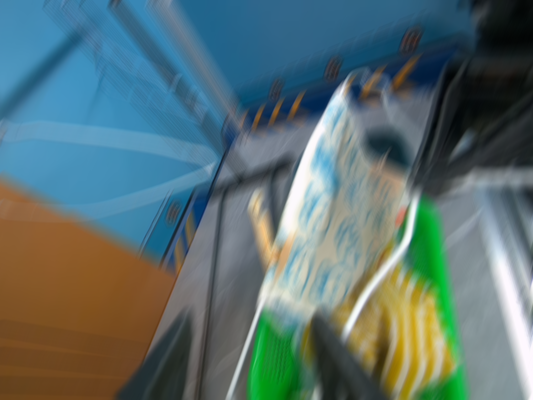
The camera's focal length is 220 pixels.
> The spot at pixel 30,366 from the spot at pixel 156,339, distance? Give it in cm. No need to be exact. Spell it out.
twenty-five centimetres
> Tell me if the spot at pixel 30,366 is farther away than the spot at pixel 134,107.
no
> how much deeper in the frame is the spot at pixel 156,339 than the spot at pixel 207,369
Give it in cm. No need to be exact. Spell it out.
ten centimetres
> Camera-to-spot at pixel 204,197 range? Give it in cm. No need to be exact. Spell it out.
seventy-nine centimetres
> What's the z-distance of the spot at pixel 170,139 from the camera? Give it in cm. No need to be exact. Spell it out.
sixty-eight centimetres
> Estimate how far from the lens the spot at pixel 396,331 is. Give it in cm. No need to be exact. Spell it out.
twenty-eight centimetres
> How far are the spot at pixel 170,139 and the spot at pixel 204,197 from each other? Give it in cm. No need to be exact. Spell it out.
twenty-two centimetres
